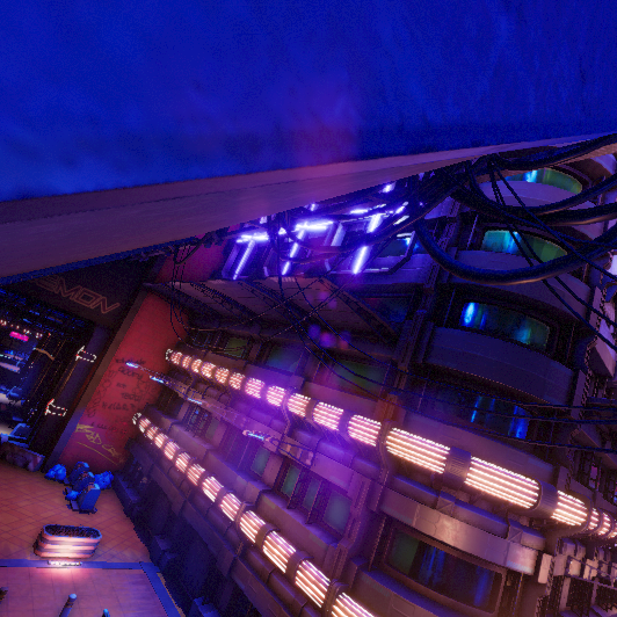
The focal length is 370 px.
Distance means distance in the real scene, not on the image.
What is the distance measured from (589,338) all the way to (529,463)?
4.87 meters

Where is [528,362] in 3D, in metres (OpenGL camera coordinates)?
(6.72, -1.66, -11.00)

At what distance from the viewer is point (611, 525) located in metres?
12.0

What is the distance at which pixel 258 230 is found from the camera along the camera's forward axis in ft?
43.1

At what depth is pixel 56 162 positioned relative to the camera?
1.25 ft

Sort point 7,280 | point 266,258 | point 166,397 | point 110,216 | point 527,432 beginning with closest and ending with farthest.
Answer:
point 110,216 → point 7,280 → point 527,432 → point 266,258 → point 166,397

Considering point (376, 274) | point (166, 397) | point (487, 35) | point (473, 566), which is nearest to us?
point (487, 35)

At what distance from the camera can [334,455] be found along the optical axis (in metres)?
13.3

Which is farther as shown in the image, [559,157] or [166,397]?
[166,397]

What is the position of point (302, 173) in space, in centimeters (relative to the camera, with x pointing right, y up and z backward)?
(-1, 23, -64)

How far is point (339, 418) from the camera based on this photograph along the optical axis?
12.8m

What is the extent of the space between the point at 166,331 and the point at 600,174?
84.9ft

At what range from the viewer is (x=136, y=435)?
85.3 feet

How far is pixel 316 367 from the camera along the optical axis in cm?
1639

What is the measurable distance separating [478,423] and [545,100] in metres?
11.9

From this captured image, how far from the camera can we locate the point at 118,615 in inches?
524

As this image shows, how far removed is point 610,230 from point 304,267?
16568 millimetres

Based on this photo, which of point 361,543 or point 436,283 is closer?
point 361,543

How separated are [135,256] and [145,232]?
23.9 m

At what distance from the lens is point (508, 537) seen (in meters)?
9.81

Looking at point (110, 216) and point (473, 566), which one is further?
point (473, 566)

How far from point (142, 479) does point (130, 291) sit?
41.9 feet

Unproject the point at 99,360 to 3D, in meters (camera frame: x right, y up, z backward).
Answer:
(-14.14, -3.54, -25.80)
